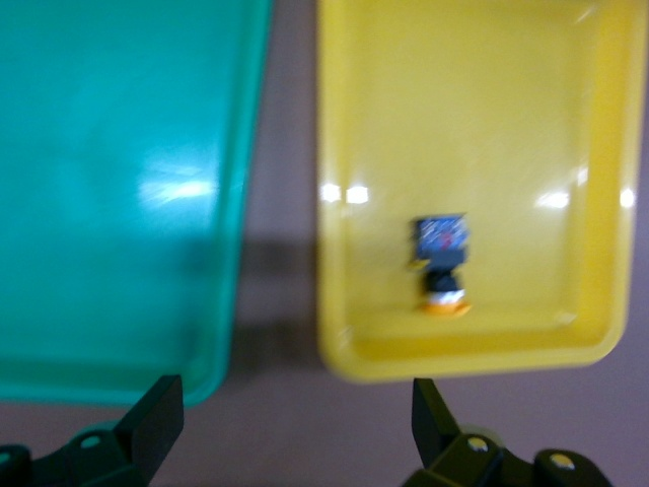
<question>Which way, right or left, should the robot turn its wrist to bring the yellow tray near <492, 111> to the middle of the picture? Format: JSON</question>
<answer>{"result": "right"}</answer>
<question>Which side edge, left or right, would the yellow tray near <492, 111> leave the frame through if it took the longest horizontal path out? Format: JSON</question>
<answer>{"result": "left"}</answer>
